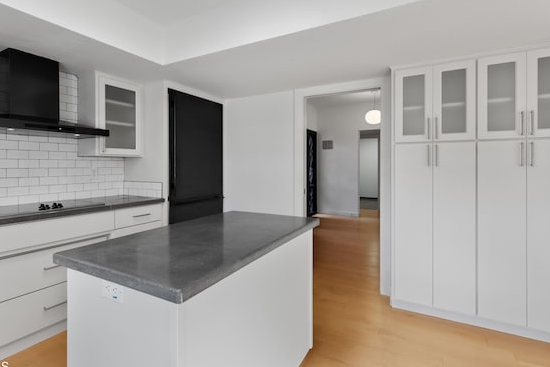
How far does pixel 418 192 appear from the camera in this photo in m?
2.80

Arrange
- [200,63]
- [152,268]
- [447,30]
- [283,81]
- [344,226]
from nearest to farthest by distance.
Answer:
1. [152,268]
2. [447,30]
3. [200,63]
4. [283,81]
5. [344,226]

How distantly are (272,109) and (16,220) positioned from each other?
111 inches

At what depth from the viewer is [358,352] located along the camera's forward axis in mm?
2204

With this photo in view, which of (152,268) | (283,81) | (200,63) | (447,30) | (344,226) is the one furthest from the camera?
(344,226)

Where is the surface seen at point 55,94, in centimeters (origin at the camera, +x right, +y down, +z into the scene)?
(-185, -75, 245)

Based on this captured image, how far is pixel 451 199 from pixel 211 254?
2.25m

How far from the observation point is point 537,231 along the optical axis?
2448 millimetres

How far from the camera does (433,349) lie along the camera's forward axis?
228 cm

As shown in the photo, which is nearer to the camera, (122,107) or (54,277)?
(54,277)

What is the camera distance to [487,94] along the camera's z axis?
8.36ft

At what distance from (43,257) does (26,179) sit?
841 mm

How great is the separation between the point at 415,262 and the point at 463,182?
2.63 feet

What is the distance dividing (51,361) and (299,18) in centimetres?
282

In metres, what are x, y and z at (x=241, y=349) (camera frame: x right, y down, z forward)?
(-0.14, 0.70, 1.32)

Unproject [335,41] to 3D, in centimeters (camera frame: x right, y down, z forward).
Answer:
(44, -105, 225)

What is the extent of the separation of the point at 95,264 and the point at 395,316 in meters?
2.52

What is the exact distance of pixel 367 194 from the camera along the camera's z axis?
10.1 meters

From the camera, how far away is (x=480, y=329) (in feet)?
8.57

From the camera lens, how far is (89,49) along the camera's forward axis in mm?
2275

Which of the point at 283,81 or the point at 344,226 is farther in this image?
the point at 344,226

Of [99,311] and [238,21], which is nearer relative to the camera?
[99,311]

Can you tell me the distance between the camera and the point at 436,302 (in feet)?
9.09
